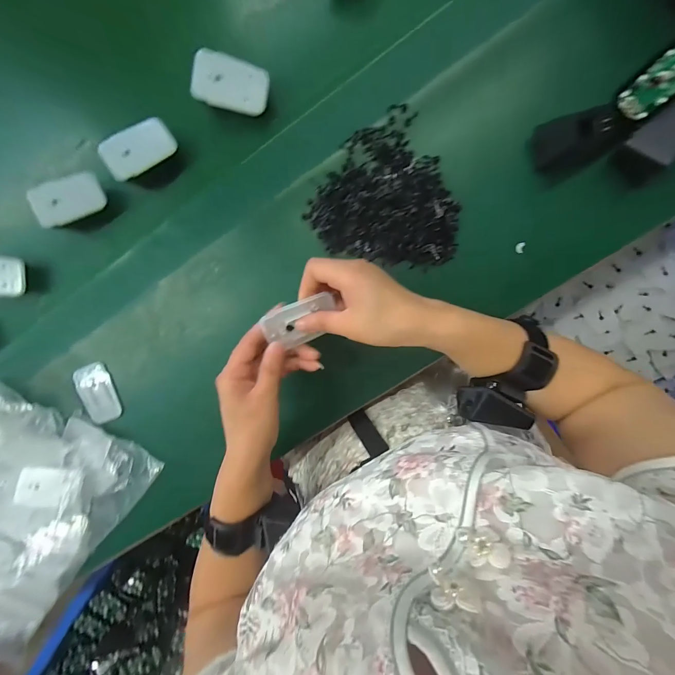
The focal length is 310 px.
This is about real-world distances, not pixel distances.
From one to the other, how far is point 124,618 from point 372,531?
61.2 centimetres

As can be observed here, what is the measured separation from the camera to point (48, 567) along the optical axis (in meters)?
0.371

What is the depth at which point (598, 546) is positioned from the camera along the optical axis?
6.06 inches

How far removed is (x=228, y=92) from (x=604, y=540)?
1.436ft

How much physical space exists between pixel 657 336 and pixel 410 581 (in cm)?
66.9

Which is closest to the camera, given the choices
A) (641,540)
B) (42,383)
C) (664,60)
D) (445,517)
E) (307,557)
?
(641,540)

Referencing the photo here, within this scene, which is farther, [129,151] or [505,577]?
[129,151]

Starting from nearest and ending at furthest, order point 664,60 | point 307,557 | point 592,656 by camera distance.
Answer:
point 592,656
point 307,557
point 664,60

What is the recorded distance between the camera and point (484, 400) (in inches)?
10.45

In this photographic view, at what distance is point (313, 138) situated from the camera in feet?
1.251

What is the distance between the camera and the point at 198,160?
345 mm

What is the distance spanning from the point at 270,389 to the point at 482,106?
0.348 m

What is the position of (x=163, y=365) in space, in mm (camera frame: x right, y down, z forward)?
(-214, 34, 384)

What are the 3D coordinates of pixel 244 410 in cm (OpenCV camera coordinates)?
(-7.8, 6.1, 26.3)

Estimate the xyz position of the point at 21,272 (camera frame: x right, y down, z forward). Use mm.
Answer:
(-358, -73, 355)

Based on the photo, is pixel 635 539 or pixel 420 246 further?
pixel 420 246

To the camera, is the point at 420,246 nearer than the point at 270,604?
No

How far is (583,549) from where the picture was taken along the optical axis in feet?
0.516

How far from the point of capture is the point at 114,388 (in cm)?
37.8

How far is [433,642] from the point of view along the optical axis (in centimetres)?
13.8

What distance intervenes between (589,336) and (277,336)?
1.904 feet

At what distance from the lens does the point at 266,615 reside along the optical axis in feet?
0.668

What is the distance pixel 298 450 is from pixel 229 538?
207 mm
